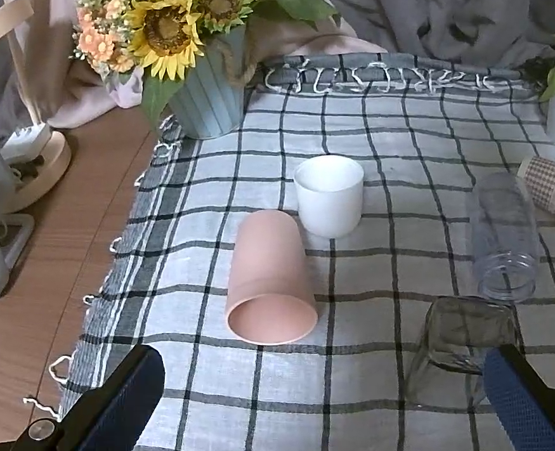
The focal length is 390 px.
The spot at pixel (377,180) or the spot at pixel (552,426), farther from camera? The spot at pixel (377,180)
The spot at pixel (354,256) or the spot at pixel (72,68), farther from camera? The spot at pixel (72,68)
The spot at pixel (6,130) or the spot at pixel (310,397), farther from camera? The spot at pixel (6,130)
Find the distance between the spot at pixel (377,180) and the spot at pixel (72,68). Measure in millimetres. 635 mm
I'm checking: the spot at pixel (408,423) further than 100 mm from the camera? Yes
Distance between the spot at pixel (408,423) and the spot at pixel (6,130) please
Measure in millimetres. 897 mm
